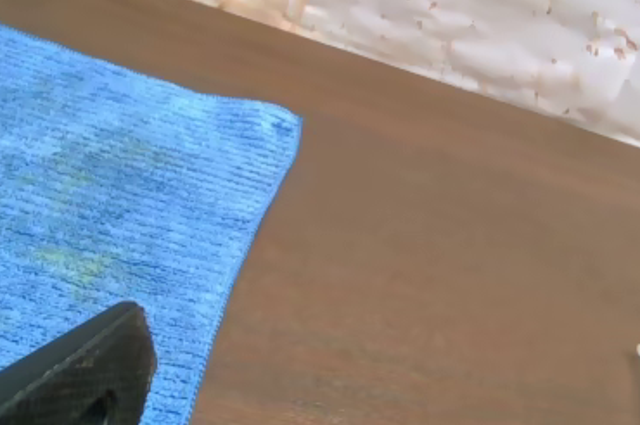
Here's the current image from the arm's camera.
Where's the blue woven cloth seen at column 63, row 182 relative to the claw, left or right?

Left for the blue woven cloth seen at column 63, row 182.

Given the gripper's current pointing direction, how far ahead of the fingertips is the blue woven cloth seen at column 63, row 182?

Roughly 7.5 in ahead of the tips.

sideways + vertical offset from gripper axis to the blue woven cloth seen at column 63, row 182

Shift 7.9 in left and 3.8 in down.

